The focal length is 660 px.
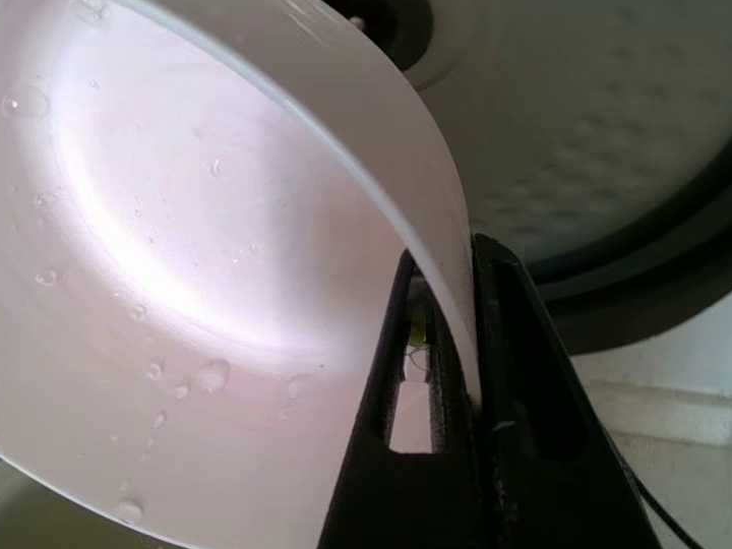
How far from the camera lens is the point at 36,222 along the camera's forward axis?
16.5cm

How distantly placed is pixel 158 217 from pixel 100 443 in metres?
0.059

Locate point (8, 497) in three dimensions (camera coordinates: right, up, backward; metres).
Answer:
(-0.120, -0.075, -0.223)

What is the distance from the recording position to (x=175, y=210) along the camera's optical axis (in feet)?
0.562

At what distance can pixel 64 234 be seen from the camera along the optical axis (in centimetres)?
17.0

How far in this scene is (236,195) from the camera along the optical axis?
0.543ft

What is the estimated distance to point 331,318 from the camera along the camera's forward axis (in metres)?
0.178

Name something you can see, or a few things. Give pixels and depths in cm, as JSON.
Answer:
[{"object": "pink bowl", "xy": [80, 223], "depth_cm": 17.2}]

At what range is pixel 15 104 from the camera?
0.490 feet

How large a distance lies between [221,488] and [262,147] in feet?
0.279

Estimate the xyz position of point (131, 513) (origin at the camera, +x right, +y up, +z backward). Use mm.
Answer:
(-56, -57, -158)

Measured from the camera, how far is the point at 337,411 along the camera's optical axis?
0.576ft

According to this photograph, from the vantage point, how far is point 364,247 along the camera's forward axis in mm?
165

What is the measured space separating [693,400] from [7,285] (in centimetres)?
49.8
